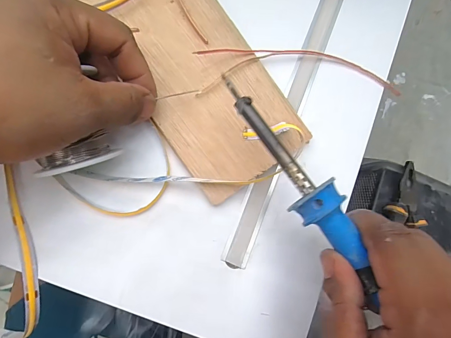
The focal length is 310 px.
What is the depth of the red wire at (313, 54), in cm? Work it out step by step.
Edge pixels: (192, 53), (384, 80)
True size ~ 15.7 cm
Apparent size = sqrt((384 - 192)**2 + (80 - 53)**2) = 194 px
Distance from the camera = focal length * true size / apparent size = 310 * 15.7 / 194 = 25.1 cm
